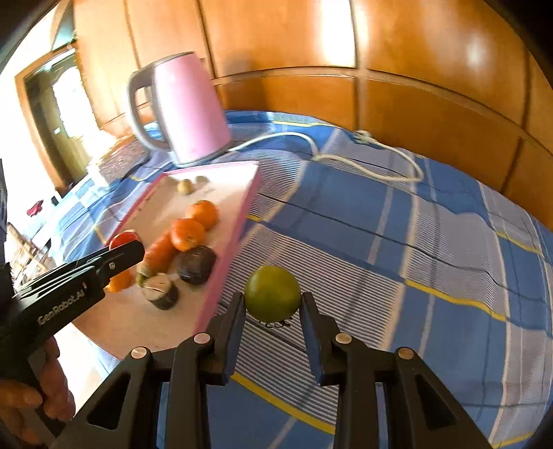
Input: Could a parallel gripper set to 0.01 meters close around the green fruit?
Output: No.
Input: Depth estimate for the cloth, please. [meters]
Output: 0.206 meters.
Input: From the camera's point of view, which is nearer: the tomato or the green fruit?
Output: The green fruit.
